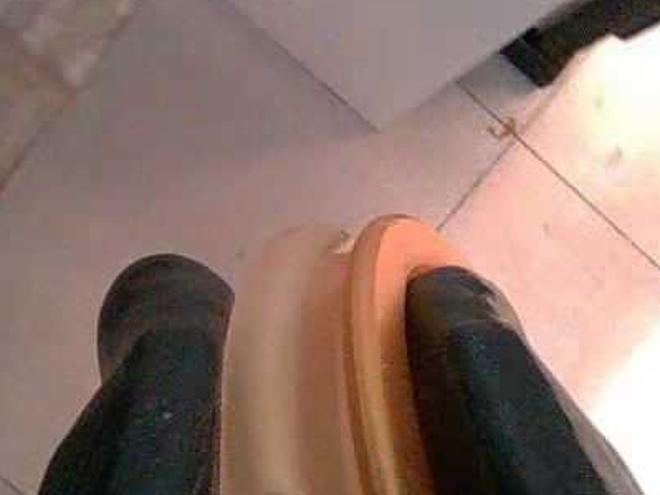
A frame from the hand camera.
Give me the direct distance from the orange lid at column 369, row 432 to pixel column 538, row 42. (Unit: metres)

0.643 meters

Quick one: depth of pixel column 498, row 105, in metres?

0.714 meters

Camera-to-orange lid at column 369, row 432 range, in metres?

0.065 meters

Compute the norm of the vector from pixel column 498, row 105 to pixel column 128, row 28. (Unit: metres)

0.382 meters

